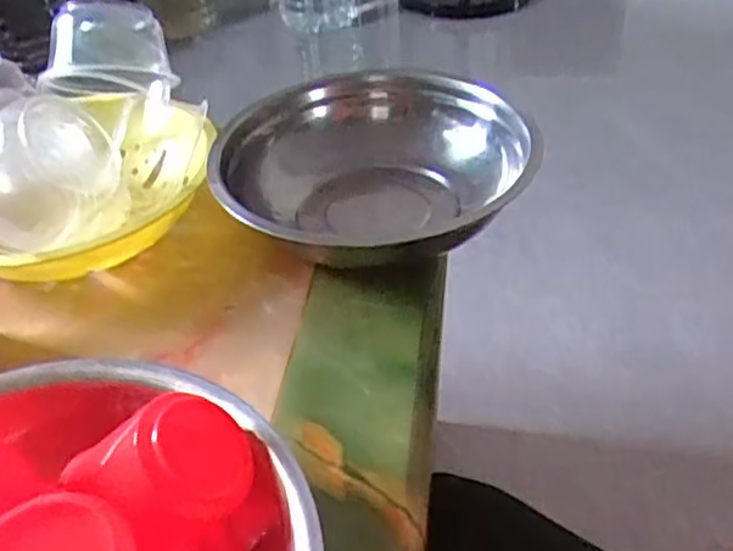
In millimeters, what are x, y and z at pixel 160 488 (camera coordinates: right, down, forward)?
(-92, 95, 330)

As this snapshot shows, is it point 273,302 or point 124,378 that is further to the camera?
point 273,302

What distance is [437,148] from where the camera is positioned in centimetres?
67.4

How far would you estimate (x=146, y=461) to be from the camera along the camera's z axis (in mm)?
336

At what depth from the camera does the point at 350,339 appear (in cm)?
52.4

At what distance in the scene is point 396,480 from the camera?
1.430ft

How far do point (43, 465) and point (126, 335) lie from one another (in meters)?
0.141

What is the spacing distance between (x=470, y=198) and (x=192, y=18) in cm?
172.9

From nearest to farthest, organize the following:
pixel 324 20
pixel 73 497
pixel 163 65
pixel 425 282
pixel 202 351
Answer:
pixel 73 497
pixel 202 351
pixel 425 282
pixel 163 65
pixel 324 20

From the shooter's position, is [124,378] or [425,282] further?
[425,282]

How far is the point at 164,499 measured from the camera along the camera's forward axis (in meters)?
0.329

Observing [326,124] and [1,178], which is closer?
[1,178]

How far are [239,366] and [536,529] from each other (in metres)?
0.232

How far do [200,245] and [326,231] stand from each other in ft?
0.347

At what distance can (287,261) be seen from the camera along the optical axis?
1.907 feet

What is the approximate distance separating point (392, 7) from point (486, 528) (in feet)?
6.160

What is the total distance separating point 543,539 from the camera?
504 millimetres

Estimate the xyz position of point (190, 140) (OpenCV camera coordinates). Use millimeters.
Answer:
(-155, -119, 654)

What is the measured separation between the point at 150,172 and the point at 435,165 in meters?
0.272

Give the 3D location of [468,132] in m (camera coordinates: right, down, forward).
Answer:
(0.089, -0.125, 0.649)

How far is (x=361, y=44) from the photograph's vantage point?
2232 millimetres

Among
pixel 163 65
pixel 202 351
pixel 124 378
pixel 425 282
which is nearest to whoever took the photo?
pixel 124 378

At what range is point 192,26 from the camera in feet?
6.909
